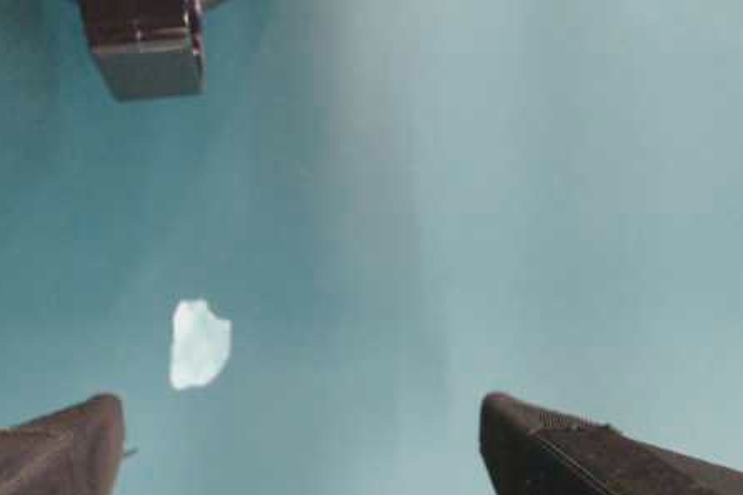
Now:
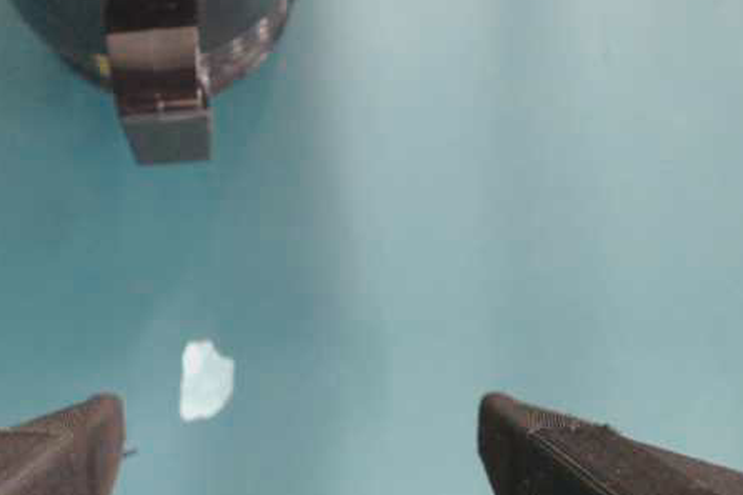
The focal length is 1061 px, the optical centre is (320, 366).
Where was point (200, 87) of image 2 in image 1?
[188, 9]
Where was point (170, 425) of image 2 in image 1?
[162, 398]
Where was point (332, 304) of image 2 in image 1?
[341, 257]
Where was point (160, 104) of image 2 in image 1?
[139, 33]
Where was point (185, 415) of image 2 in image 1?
[177, 384]
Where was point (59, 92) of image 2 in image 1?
[26, 12]
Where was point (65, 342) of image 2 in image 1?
[39, 302]
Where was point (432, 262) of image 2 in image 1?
[455, 209]
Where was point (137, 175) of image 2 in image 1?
[118, 110]
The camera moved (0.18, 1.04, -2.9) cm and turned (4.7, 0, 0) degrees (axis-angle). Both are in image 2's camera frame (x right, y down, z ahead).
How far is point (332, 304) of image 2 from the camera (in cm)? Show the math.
Same point in image 1: (341, 257)
Lens distortion: small
Without the rotation = (341, 257) rotated by (-4.7, 0, 0) degrees = (341, 344)
Parallax in y = 344 - 304 = 40 px
Pixels from centre = 344 - 366 = -22 px
Depth = (focal length · move down - pixels from centre · move ahead) / parallax = (1061 · 1.04 - (-22) · (-2.9)) / 40 = (1103.44 - 63.8) / 40 = 1039.64 / 40 = 26.0 cm
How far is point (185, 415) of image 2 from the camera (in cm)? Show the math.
Same point in image 1: (177, 384)
Lens distortion: small
Without the rotation = (177, 384) rotated by (-4.7, 0, 0) degrees = (176, 471)
Parallax in y = 471 - 415 = 56 px
Pixels from centre = 471 - 366 = 105 px
Depth = (focal length · move down - pixels from centre · move ahead) / parallax = (1061 · 1.04 - 105 · (-2.9)) / 56 = (1103.44 - (-304.5)) / 56 = 1407.94 / 56 = 25.1 cm
